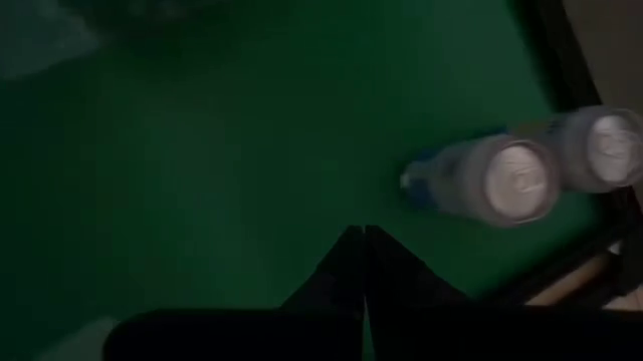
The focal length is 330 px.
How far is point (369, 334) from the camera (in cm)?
31.6
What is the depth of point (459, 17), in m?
0.34
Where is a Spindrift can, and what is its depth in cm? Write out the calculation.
Position in the image: (485, 179)
Edges: (472, 217), (491, 137)
Apparent size = sqrt((491 - 472)^2 + (217 - 137)^2) = 82 px
Actual size ≈ 5.6 cm
Distance = focal length * actual size / apparent size = 330 * 5.6 / 82 = 22.5 cm
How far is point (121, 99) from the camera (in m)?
0.28
